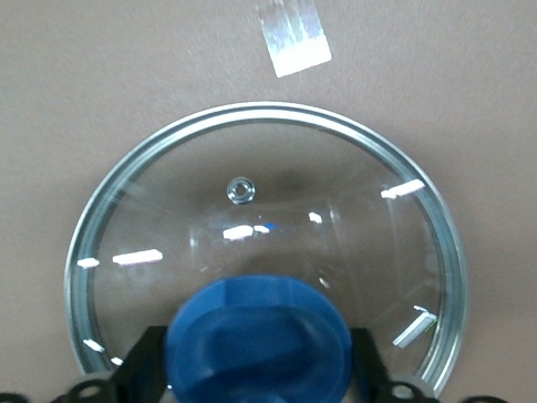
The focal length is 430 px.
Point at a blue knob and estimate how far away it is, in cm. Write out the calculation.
Pixel: (260, 357)
Edge pixels: (165, 359), (351, 354)
Apparent span = √((351 − 165)² + (359 − 354)²) = 186 px
Physical span ≈ 6.1 cm
Depth = focal length × physical span / apparent span = 430 × 6.1 / 186 = 14.1 cm
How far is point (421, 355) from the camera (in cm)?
19.2
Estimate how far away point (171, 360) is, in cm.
13.8
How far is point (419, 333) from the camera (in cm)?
19.0
